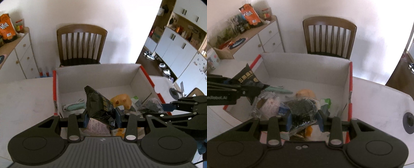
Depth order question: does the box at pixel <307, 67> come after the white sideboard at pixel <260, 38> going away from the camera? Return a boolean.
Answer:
false
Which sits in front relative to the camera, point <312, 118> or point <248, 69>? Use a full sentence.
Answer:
Checking point <312, 118> against point <248, 69>, the one with less depth is point <312, 118>.
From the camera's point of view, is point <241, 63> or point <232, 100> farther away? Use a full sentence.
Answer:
Ranking point <232, 100> and point <241, 63> by depth, the farther comes out as point <241, 63>.
